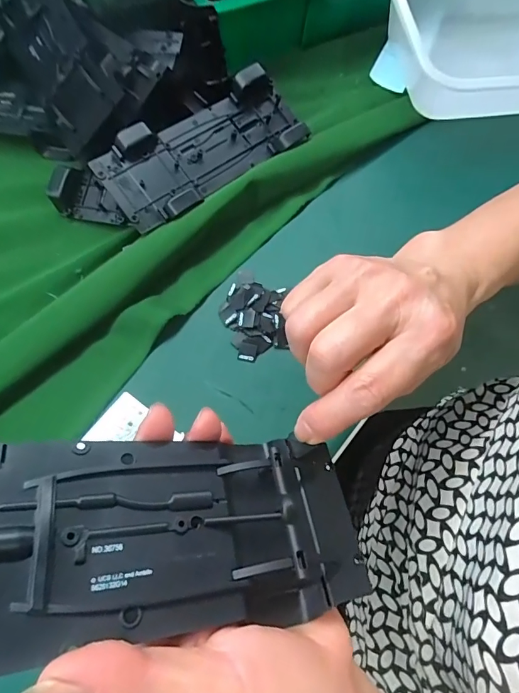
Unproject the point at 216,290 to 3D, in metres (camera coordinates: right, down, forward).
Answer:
(-0.036, -0.048, 0.351)

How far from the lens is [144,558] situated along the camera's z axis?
0.500ft

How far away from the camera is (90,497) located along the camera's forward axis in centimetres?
15.4

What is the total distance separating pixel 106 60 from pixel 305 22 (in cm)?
21.1

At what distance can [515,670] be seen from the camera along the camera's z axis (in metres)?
0.183

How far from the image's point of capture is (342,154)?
39.9cm

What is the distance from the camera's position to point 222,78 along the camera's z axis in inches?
15.49

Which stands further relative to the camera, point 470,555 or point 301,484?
point 470,555

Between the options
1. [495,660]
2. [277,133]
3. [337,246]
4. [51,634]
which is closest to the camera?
[51,634]

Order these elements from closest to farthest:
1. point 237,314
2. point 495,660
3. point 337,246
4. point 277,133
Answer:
point 495,660 < point 237,314 < point 277,133 < point 337,246

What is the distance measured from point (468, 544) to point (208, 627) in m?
0.167

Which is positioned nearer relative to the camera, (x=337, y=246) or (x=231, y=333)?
(x=231, y=333)

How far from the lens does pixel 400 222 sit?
1.392 feet

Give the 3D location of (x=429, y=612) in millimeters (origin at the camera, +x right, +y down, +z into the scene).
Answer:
(106, 165, 266)

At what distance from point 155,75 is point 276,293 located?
0.688ft

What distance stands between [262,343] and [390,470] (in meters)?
0.157

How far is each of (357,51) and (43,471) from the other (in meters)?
0.528

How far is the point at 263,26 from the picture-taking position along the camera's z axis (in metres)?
0.421

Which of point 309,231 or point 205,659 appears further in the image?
point 309,231

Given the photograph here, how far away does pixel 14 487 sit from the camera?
0.146 metres

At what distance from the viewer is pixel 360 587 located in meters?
0.188

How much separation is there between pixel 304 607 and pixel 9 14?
53.8 cm

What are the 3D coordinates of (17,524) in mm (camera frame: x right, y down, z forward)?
(-80, 58, 139)
